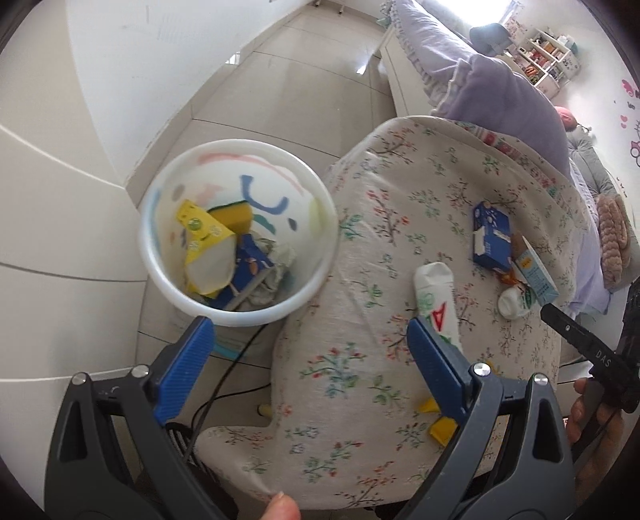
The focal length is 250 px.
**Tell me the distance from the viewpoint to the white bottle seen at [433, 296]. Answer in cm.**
About 19.3cm.

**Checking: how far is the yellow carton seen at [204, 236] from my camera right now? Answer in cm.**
24.7cm.

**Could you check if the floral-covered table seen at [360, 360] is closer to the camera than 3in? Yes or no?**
No.

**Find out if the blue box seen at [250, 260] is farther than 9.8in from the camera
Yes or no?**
Yes.

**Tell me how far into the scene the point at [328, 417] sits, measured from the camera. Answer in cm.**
It's 15.8cm away.

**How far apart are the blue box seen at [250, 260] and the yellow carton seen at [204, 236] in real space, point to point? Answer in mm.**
Somewhere around 87mm.

